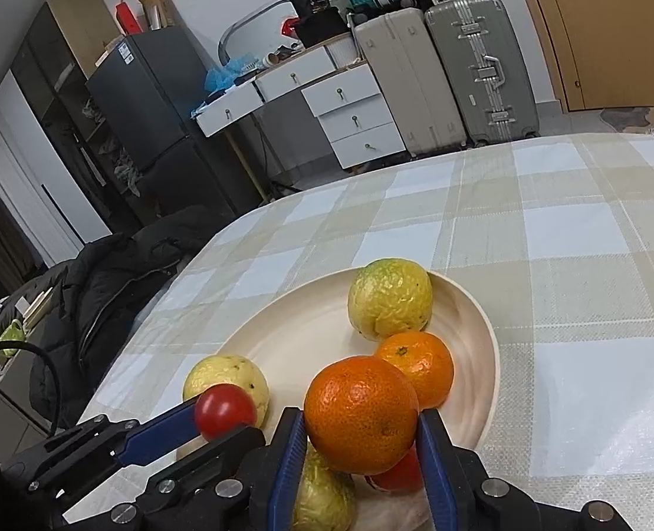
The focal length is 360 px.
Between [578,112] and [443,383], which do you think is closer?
[443,383]

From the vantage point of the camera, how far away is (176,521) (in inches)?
2.54

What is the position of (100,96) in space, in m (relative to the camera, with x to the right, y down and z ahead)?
(-1.532, -1.216, 1.914)

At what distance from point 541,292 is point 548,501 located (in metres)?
0.135

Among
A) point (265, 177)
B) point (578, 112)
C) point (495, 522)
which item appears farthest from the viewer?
point (265, 177)

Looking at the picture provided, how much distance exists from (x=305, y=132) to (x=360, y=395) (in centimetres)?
235.7

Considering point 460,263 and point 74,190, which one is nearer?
point 460,263

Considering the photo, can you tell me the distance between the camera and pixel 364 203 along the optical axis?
0.437 meters

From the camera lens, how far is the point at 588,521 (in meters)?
0.047

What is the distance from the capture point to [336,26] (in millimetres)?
1506

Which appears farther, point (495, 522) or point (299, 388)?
point (299, 388)

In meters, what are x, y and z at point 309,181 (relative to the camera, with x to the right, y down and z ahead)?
(-0.118, -0.543, 2.302)

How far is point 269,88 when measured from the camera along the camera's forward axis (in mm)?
1701

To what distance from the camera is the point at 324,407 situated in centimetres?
11.2

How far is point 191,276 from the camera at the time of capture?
20.91 inches

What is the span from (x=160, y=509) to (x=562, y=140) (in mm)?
501

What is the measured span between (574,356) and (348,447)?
5.36 inches

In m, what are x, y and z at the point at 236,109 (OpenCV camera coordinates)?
(-0.503, -0.874, 1.837)

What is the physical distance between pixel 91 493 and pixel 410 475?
0.315 metres

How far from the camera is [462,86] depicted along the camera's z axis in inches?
56.06

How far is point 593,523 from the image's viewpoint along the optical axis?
4.6 centimetres

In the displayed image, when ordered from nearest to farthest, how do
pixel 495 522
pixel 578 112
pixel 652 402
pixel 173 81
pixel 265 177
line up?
pixel 495 522 → pixel 652 402 → pixel 578 112 → pixel 173 81 → pixel 265 177

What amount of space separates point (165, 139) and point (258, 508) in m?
2.365
